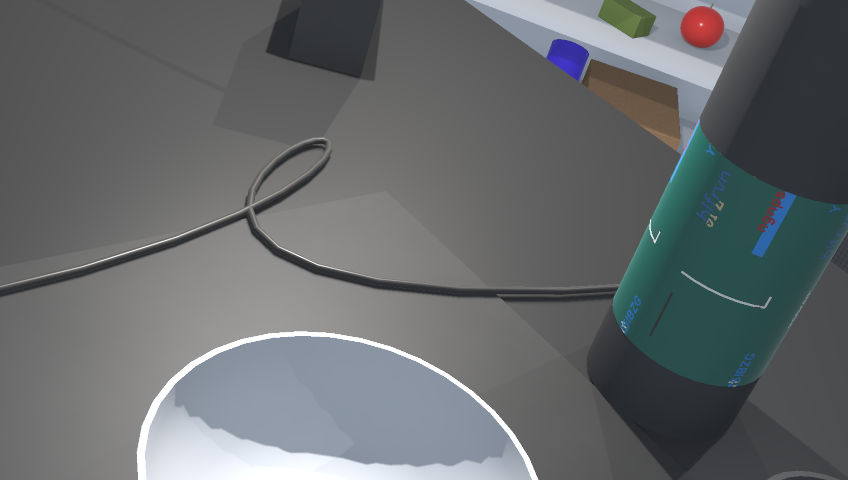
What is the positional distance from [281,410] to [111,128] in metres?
0.27

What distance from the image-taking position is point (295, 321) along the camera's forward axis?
1.893 ft

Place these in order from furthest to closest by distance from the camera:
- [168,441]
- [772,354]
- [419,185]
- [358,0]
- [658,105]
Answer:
1. [658,105]
2. [358,0]
3. [419,185]
4. [772,354]
5. [168,441]

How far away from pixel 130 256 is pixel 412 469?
0.19 metres

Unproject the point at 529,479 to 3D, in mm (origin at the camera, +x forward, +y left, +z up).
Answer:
(468, -45, -101)

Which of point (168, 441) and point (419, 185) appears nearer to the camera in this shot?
point (168, 441)

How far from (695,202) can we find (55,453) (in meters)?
0.31

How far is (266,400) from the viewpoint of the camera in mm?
497

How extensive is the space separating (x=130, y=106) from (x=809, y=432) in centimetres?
45.8

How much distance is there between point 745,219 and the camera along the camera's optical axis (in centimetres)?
51.5

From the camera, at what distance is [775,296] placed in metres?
0.54

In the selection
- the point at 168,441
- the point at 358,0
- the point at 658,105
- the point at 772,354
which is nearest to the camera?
the point at 168,441

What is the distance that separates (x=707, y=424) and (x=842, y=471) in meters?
0.09

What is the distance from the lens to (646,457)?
56.7 centimetres

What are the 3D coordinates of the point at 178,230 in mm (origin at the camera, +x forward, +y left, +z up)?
(616, 137, 5)

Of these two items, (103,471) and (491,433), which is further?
(491,433)

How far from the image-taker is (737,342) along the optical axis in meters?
0.55

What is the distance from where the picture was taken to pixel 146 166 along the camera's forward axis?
658 millimetres

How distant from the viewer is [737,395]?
57.7 cm

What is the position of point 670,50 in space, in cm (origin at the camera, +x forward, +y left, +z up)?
(178.9, -39.8, 30.6)

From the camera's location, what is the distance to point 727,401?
1.891 ft

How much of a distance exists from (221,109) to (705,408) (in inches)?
14.52
